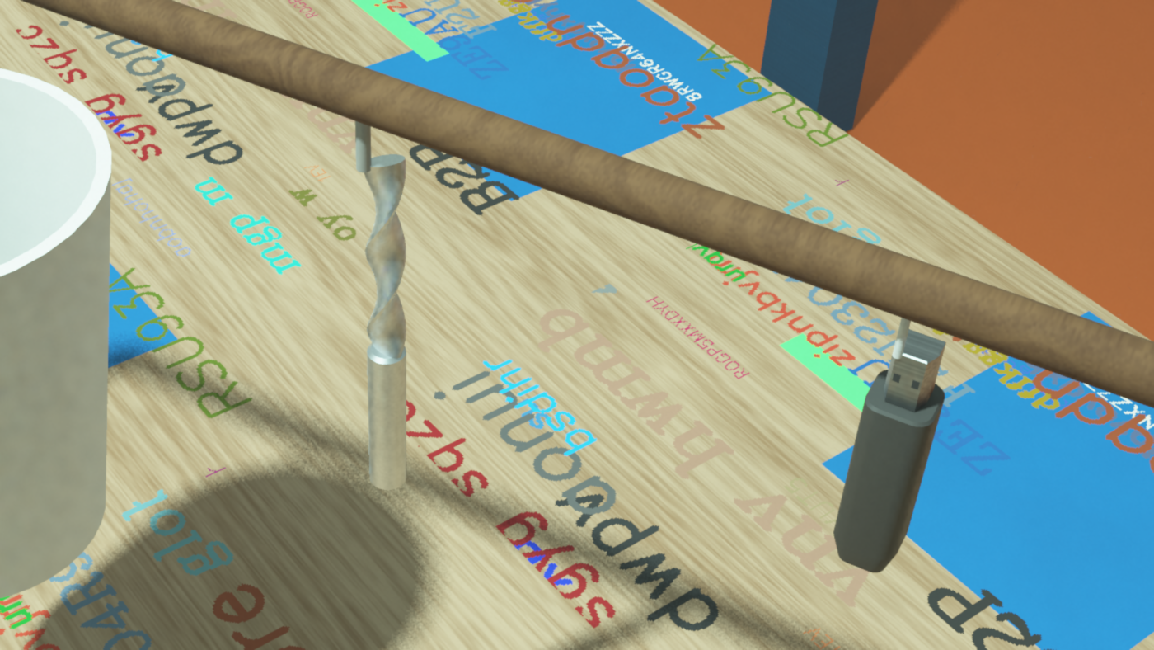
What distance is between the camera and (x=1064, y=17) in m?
2.230

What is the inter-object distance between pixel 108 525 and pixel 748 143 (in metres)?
0.301

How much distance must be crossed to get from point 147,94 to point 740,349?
0.265m

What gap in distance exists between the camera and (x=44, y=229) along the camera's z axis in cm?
39.8

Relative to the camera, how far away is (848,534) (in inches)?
13.02

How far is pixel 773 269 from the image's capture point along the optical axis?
30.0 centimetres

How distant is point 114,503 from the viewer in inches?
20.66

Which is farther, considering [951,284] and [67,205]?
[67,205]

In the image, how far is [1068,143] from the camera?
2011 mm

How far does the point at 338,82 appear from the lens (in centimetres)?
32.5

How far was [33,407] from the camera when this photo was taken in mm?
361

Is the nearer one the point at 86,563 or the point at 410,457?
the point at 86,563

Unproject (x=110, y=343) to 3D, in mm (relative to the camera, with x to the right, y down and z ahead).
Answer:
(-155, 6, 578)

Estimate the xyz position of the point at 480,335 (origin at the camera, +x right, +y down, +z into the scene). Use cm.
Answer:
(-3.3, 0.4, 59.3)

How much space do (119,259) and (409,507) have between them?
6.20 inches

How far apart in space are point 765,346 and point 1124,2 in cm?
184.5

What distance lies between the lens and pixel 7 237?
40.3 centimetres

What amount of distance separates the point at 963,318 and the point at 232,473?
1.005 ft

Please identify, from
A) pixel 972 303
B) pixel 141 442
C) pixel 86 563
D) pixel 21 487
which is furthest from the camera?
pixel 141 442

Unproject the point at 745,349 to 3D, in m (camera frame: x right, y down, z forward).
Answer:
(0.058, 0.008, 0.596)

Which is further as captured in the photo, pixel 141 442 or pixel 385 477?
pixel 141 442

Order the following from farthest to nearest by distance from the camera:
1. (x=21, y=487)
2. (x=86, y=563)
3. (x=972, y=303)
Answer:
1. (x=86, y=563)
2. (x=21, y=487)
3. (x=972, y=303)

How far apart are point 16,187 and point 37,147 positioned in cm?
1.4
